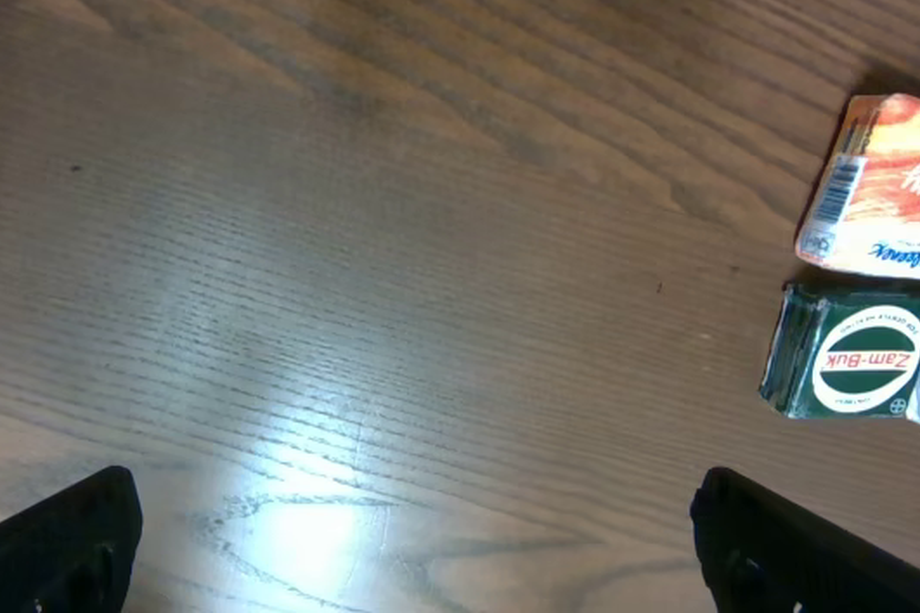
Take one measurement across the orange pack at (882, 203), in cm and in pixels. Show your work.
Real size ≈ 7.2 cm
Edges: (860, 271), (918, 99)
Size in pixels = √((918 - 860)² + (271 - 99)²) = 182 px
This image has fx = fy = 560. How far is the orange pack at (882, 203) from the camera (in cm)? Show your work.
Depth = focal length × real size / size in pixels = 560 × 7.2 / 182 = 22.2 cm
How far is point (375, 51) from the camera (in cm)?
22.7
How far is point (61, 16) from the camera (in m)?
0.213
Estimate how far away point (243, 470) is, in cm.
27.9
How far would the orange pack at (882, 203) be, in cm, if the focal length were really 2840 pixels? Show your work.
Depth = focal length × real size / size in pixels = 2840 × 7.2 / 182 = 112.4 cm
